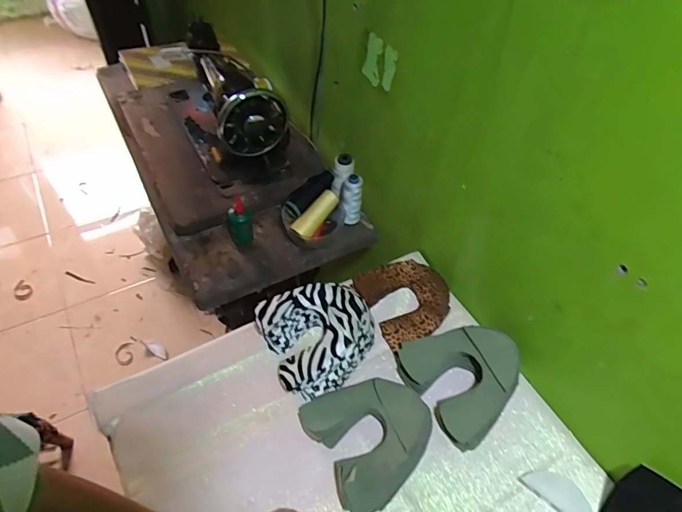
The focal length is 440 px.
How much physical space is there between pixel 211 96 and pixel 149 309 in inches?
33.74

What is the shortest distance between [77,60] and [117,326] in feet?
5.305

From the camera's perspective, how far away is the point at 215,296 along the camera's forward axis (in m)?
0.790

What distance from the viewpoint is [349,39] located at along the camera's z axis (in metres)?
0.851

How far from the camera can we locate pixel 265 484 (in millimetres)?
607

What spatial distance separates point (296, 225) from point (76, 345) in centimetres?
106.4

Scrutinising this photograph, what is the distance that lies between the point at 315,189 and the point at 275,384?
39.7cm

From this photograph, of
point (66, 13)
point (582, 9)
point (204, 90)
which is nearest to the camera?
point (582, 9)

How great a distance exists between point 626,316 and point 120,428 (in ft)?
2.273

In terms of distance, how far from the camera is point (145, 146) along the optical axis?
3.190ft

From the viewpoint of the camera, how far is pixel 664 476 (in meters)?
0.554

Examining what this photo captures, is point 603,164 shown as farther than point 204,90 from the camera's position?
No

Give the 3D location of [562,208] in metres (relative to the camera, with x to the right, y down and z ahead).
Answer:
(0.276, -0.059, 0.553)

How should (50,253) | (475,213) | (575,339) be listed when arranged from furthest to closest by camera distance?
(50,253), (475,213), (575,339)

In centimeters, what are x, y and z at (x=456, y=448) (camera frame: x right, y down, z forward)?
(17.0, 28.3, 65.3)

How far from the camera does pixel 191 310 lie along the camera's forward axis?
63.31 inches

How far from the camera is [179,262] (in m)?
0.851

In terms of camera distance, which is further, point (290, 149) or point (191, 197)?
point (290, 149)

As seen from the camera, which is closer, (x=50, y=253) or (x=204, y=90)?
(x=204, y=90)

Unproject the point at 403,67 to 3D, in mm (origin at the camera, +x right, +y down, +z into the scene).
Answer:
(104, -315, 740)

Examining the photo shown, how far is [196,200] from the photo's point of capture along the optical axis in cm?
89.0

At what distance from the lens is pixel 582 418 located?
0.654 meters

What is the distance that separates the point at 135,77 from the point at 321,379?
3.134 ft
